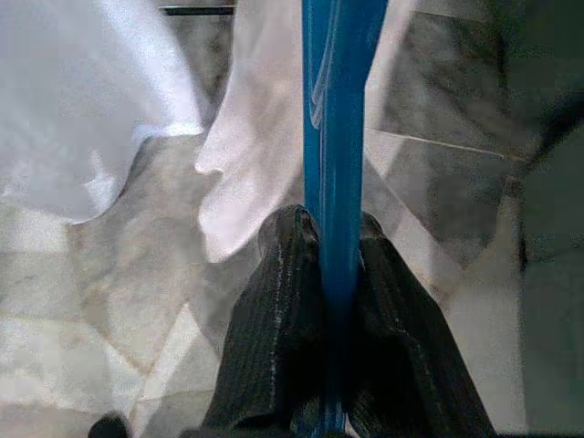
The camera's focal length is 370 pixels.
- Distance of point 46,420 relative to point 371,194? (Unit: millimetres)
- ~722 millimetres
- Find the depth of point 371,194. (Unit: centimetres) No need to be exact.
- ~73 centimetres
